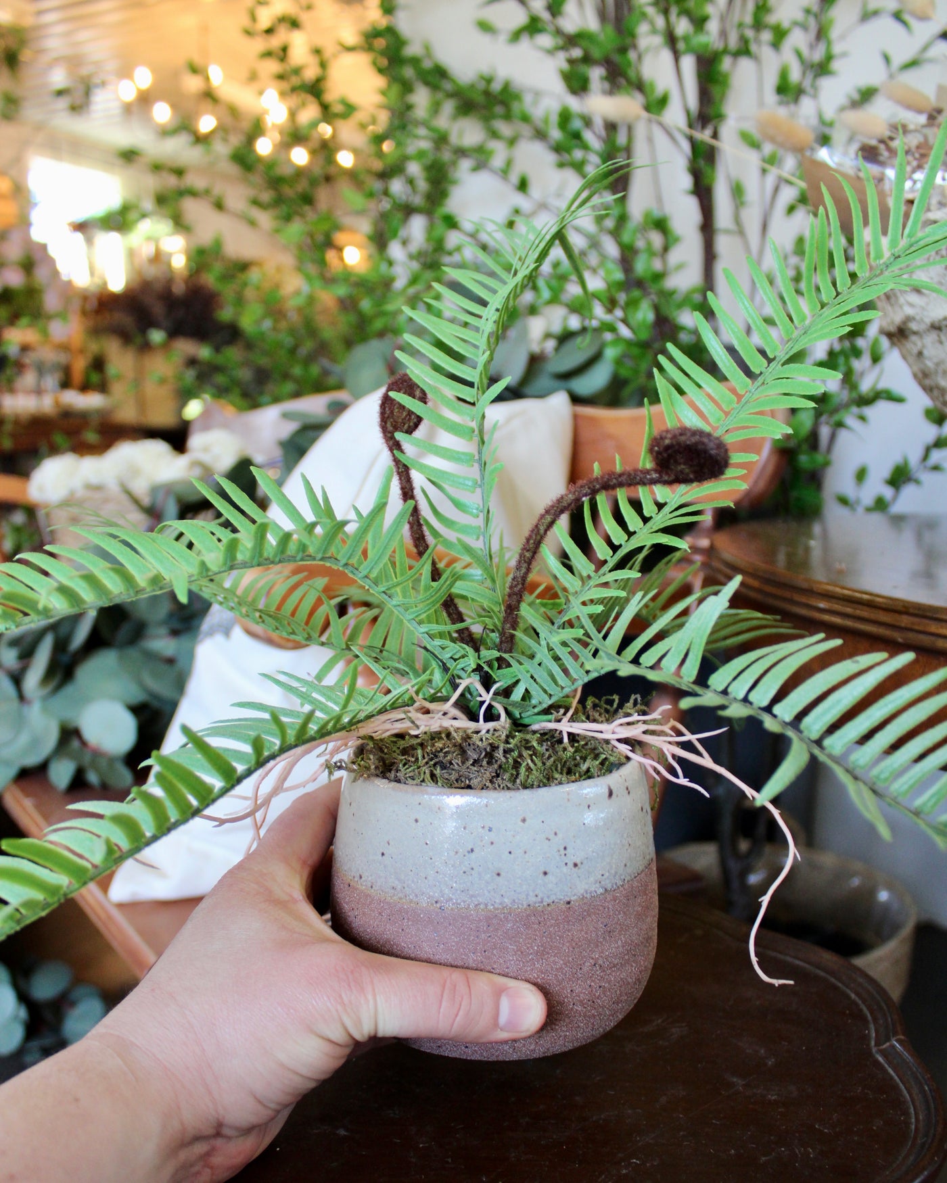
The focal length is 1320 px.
the fern stem seen at (x=406, y=489) actual length = 92 mm
the white pillow seen at (x=251, y=657) vs the moss clump seen at (x=494, y=756) nearer = The moss clump
the moss clump seen at (x=494, y=756) overall length = 89 mm
